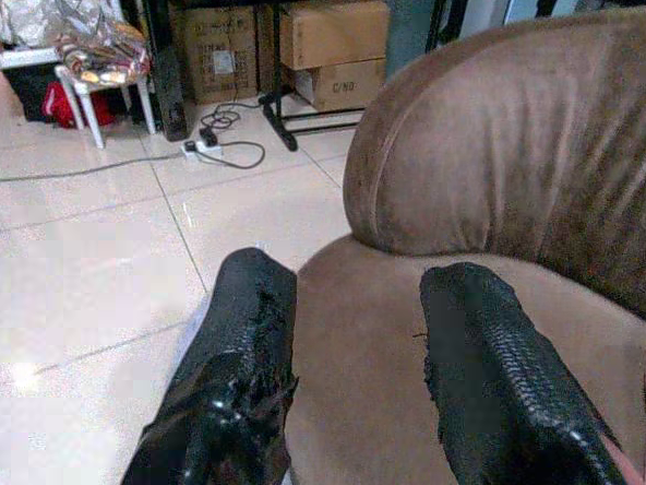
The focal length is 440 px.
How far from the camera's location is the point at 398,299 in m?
0.60

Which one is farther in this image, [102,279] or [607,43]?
[102,279]

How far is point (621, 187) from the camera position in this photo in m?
0.60

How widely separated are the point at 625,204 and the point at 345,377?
44.9 cm

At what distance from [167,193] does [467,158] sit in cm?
109.2

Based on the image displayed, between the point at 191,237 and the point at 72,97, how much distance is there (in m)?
0.86

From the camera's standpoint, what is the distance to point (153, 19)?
1.47m

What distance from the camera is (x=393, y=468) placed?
0.43m

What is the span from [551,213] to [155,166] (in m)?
1.33

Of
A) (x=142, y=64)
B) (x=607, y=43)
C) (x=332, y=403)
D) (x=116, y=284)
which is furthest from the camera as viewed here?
(x=142, y=64)

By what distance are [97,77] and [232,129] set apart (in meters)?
0.52

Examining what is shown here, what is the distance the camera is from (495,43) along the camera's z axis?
24.72 inches

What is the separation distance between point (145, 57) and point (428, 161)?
1.31 metres

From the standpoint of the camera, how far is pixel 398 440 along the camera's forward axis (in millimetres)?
453

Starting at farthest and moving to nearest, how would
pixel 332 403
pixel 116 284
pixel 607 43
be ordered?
pixel 116 284, pixel 607 43, pixel 332 403

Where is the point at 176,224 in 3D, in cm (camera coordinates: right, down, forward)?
(-44.0, -5.3, 133.7)

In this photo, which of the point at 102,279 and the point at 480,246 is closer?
the point at 480,246

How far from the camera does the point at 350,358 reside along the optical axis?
53.0 cm

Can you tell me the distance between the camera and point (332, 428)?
1.553 ft

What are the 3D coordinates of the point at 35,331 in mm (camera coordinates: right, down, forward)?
(-666, 206, 1032)

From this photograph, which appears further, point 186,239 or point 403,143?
point 186,239

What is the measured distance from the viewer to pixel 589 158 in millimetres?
616

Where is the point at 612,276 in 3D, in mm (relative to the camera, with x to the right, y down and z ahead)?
(420, 50, 636)
